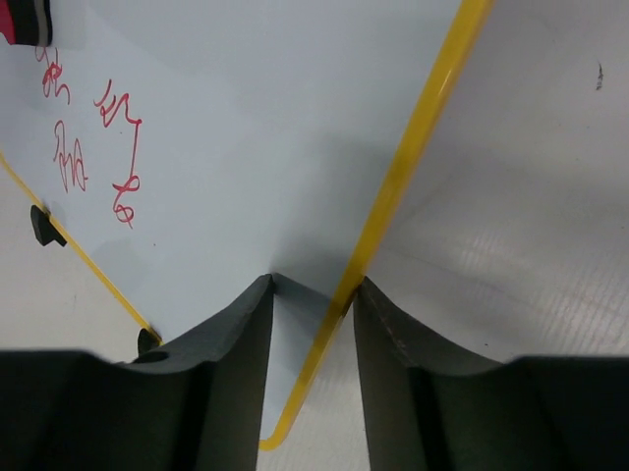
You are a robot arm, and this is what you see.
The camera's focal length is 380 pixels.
<question>depth check: the spot at (230, 259) beyond the spot at (415, 337)?</question>
<answer>yes</answer>
<question>Looking at this photo, what's the depth of the spot at (139, 142)? [centimeters]</question>
<answer>19.7 cm</answer>
<question>Is the spot at (369, 95) nearer than 6 cm to the camera or not?</question>
<answer>no</answer>
<question>Estimate how far from the lens the spot at (541, 337) is. [centimeters]</question>
<answer>18.7 cm</answer>
<question>Estimate the distance that separates the spot at (541, 337) and the spot at (415, 337). [centimeters]</question>
<answer>13.5 cm</answer>
<question>As seen in the photo, which lies farther from the camera: the spot at (332, 212) or the spot at (233, 145)?</question>
<answer>the spot at (233, 145)</answer>
